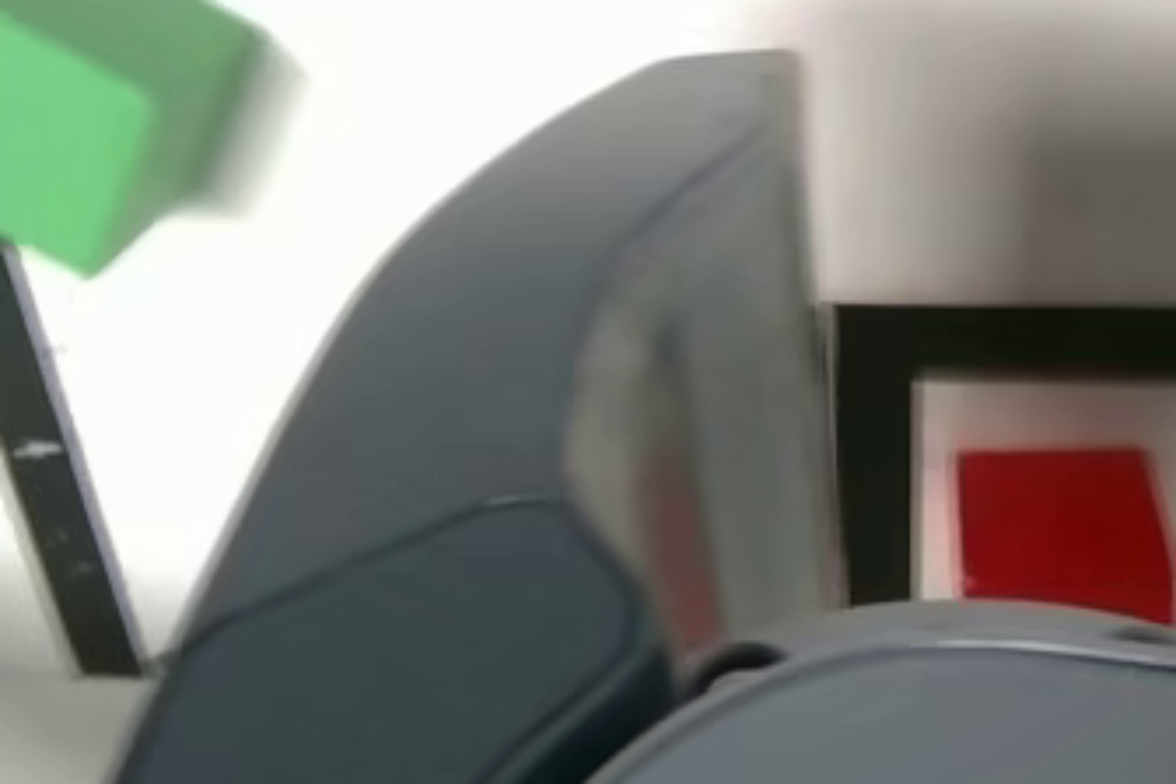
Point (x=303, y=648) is nineteen centimetres above the table.
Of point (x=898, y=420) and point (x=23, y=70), point (x=898, y=420) is lower.
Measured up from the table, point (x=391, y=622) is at nineteen centimetres.
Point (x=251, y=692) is nineteen centimetres above the table.
